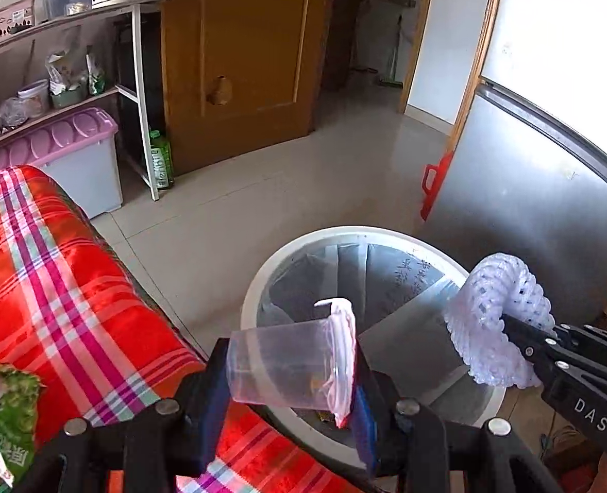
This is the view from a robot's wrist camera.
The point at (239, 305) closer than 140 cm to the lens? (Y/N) Y
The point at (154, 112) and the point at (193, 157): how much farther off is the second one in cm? approx. 18.0 cm
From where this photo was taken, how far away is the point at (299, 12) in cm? approx. 110.3 cm
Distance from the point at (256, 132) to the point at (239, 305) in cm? approx. 86.7 cm
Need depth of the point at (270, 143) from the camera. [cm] approx. 146.1 cm
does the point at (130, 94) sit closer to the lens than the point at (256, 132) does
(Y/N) Y
